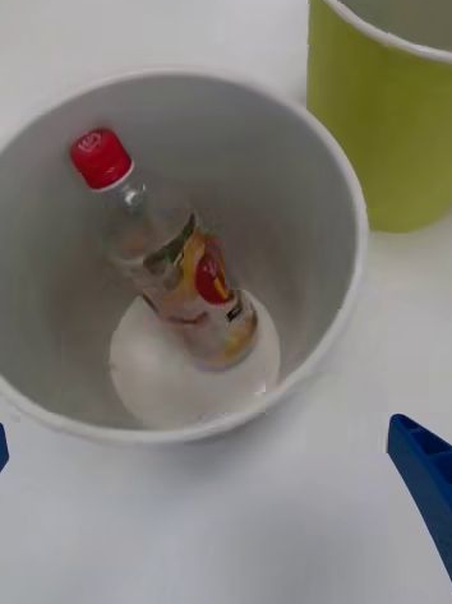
Question: distance camera the spot at (268, 158)
Answer: About 12 inches.

Question: Tell me the distance between the camera and the spot at (157, 386).
Answer: About 17 inches.

Question: How far is the spot at (230, 452) from me, looking through this camera?
Answer: About 16 inches.

Question: What's the distance between the spot at (331, 97) and the spot at (157, 386)?
Answer: About 10 inches.

Question: What's the spatial distance between the spot at (277, 505) and the spot at (240, 15)?
Answer: About 21 inches.

